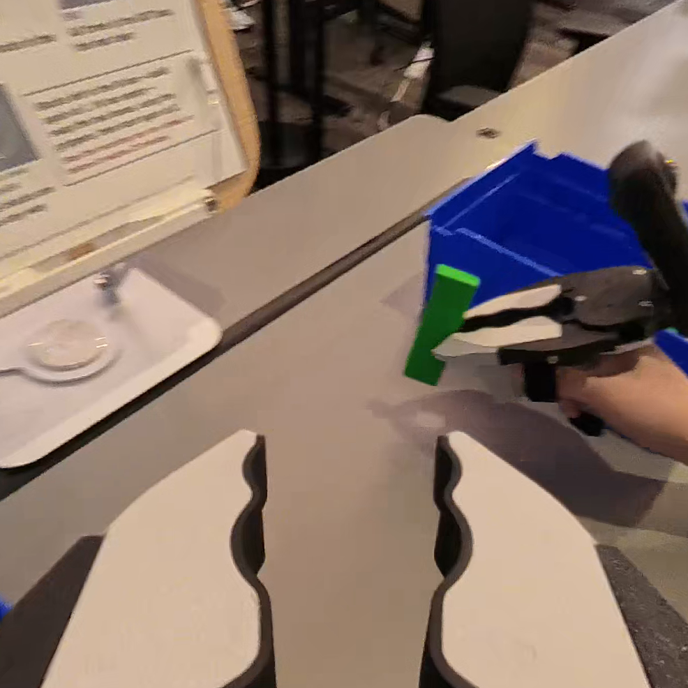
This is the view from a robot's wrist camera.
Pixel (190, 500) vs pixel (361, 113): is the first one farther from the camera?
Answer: no
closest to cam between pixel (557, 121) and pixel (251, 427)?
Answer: pixel (251, 427)
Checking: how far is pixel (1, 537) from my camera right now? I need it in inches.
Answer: 14.6
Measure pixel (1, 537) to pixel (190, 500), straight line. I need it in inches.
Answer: 14.1
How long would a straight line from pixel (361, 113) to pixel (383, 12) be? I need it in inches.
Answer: 36.1
